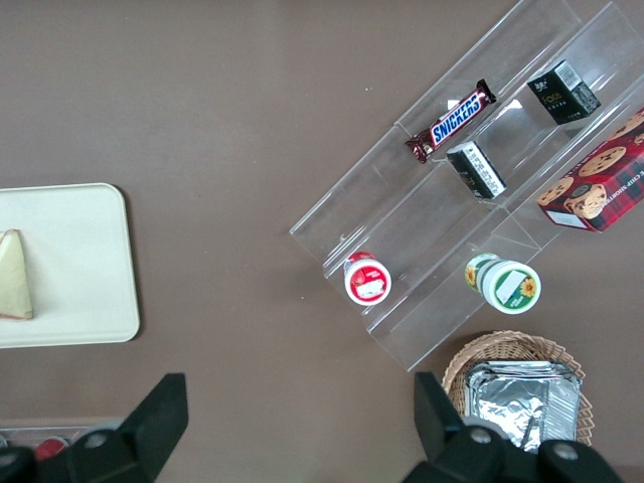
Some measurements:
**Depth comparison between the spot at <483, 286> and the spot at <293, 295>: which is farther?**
It would be the spot at <293, 295>.

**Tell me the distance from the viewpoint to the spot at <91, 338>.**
The camera is 64.7cm from the spot at <91, 338>.

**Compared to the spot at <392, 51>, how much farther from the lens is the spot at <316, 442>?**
Something like 8.9cm.

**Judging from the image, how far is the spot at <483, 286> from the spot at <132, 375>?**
It comes to 57.0cm.

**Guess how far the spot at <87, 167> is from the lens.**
The depth is 60.9cm.

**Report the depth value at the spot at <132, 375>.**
I'd say 66.0cm.

